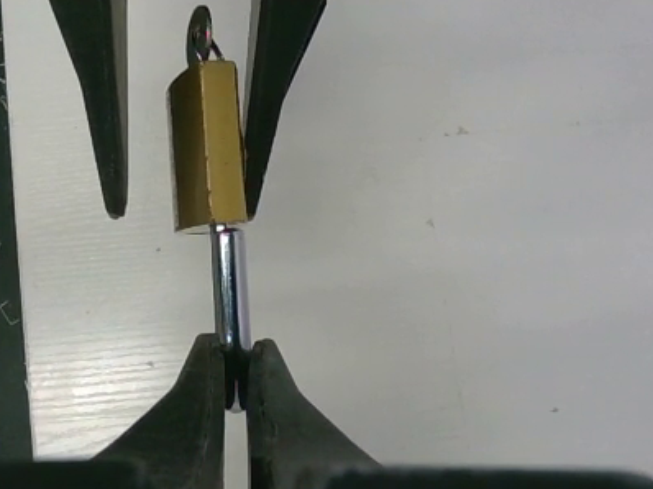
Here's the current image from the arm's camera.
What is the true length of the small square brass padlock at (202, 94), not its size in pixels?
Answer:
3.9cm
What's the z-distance of the small square brass padlock at (202, 94) from the camera?
Answer:
15.4cm
